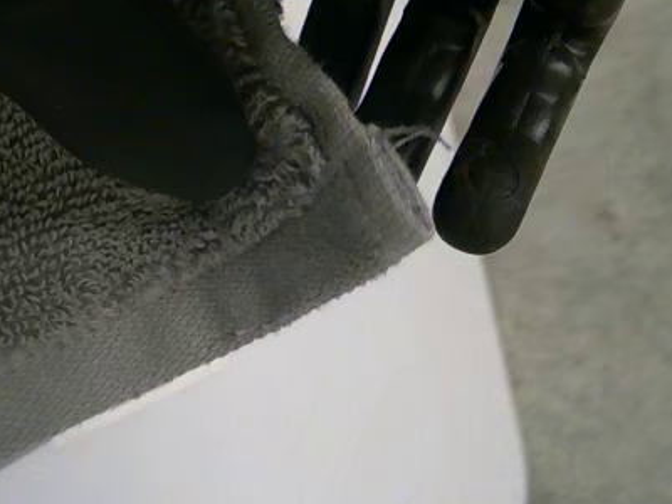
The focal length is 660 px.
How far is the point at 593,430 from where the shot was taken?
2.001ft

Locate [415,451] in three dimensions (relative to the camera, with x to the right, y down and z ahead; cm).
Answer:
(5.1, 13.0, 44.2)

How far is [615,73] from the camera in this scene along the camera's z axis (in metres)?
0.545

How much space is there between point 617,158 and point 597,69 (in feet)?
0.243

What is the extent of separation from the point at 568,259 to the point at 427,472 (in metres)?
0.241

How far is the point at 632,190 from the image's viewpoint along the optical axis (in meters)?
0.558

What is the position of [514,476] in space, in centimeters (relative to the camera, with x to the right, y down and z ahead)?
(16.1, 20.3, 62.0)

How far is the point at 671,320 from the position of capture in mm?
563

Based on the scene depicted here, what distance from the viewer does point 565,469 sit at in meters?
0.629

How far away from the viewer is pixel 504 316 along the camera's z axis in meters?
0.621

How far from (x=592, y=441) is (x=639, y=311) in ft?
0.417

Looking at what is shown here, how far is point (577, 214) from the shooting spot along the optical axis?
581mm

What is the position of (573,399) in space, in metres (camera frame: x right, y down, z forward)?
(0.210, 0.131, 0.613)

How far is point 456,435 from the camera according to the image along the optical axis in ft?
1.652

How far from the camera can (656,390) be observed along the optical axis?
0.580m

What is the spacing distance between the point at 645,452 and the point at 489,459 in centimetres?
13.9
